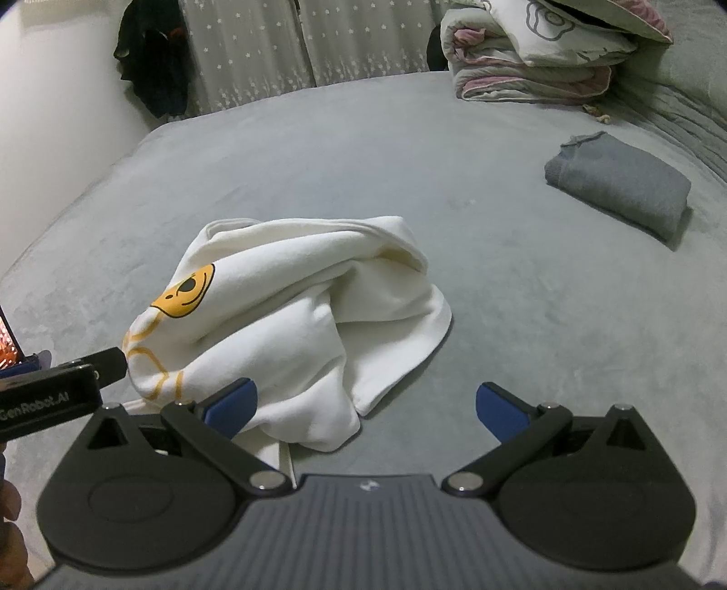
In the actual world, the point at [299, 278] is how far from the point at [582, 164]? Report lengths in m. Roughly 0.398 metres in a straight line.
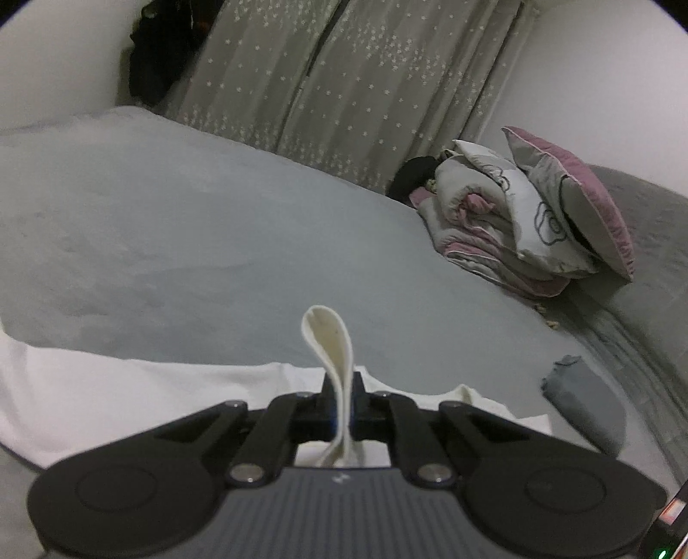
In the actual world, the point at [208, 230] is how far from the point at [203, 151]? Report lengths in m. Roughly 0.600 metres in a straight line.
